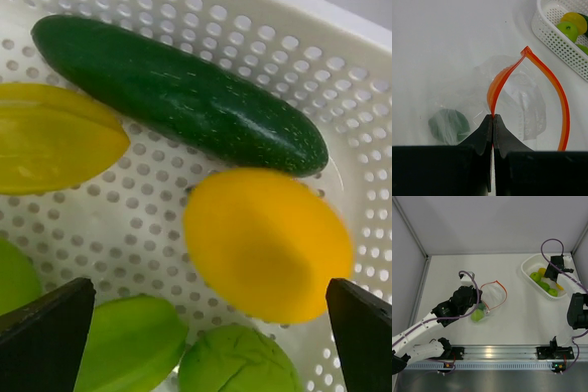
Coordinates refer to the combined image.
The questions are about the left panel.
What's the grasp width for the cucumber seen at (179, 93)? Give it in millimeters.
The cucumber seen at (179, 93): about 42 mm.
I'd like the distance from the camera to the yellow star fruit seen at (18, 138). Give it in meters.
Somewhere near 0.176 m.
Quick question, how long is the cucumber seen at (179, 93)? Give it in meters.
It's about 0.170 m long.
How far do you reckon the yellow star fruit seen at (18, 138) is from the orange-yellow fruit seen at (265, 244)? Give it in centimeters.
It comes to 12.2 cm.
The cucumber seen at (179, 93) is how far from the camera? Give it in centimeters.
Roughly 19.0 cm from the viewpoint.
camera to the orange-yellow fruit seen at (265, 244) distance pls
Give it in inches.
Roughly 7.3 in.
